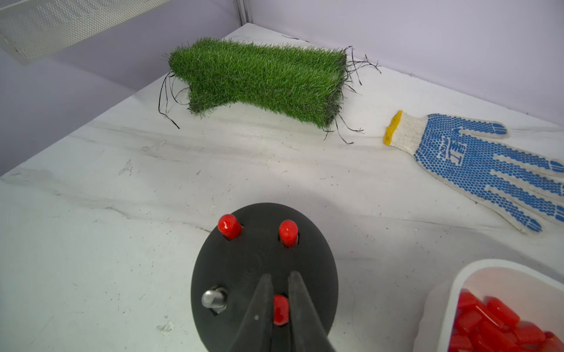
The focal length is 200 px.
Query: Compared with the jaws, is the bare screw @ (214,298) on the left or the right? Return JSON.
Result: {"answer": "left"}
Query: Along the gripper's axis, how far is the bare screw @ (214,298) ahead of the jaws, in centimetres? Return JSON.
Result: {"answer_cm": 0.6}
